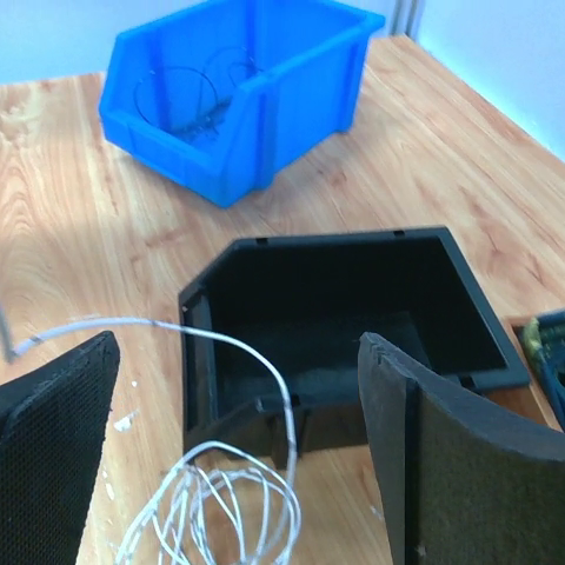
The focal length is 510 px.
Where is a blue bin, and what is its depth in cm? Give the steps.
Position in the image: (195, 93)
Edge pixels: (112, 57), (350, 124)
Span in pixels = √((350 - 112)² + (124 - 57)²) = 247 px
Actual span ≈ 24.7 cm
Depth = focal length × actual span / span in pixels = 510 × 24.7 / 247 = 51.0 cm
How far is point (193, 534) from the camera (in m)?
0.275
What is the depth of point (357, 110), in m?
0.584
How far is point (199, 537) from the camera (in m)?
0.274
